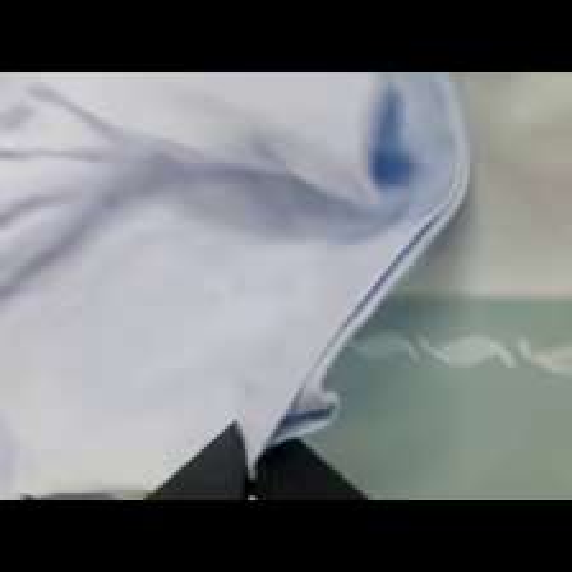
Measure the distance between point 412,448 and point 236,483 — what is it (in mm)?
124

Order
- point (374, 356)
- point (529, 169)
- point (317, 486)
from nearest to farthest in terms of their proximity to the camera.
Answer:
1. point (317, 486)
2. point (529, 169)
3. point (374, 356)

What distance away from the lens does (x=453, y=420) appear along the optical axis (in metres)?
0.228

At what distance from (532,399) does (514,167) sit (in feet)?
0.265

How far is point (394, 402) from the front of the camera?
24.3 centimetres

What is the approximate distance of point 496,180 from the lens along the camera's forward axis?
19.1 cm

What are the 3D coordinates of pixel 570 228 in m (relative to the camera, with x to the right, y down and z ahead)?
(0.099, -0.028, 0.181)

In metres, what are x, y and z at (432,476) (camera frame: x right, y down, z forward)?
(0.075, 0.065, 0.239)

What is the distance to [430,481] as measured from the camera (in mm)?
240

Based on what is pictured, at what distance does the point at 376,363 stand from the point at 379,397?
1.5cm

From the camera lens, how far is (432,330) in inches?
8.86

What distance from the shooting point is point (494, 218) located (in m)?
0.197

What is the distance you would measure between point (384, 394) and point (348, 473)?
0.045 meters

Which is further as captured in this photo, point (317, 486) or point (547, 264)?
point (547, 264)

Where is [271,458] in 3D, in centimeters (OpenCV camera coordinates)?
(0.7, 3.9, 16.1)

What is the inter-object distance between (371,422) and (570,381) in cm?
8.1

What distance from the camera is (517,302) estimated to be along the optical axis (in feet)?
0.665

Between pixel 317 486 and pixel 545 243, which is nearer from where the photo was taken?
pixel 317 486

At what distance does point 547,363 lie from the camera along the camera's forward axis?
0.658ft

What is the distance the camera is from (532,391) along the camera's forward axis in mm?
206

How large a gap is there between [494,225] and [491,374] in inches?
2.15

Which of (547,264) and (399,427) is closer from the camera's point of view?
(547,264)

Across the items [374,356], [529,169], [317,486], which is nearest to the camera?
[317,486]
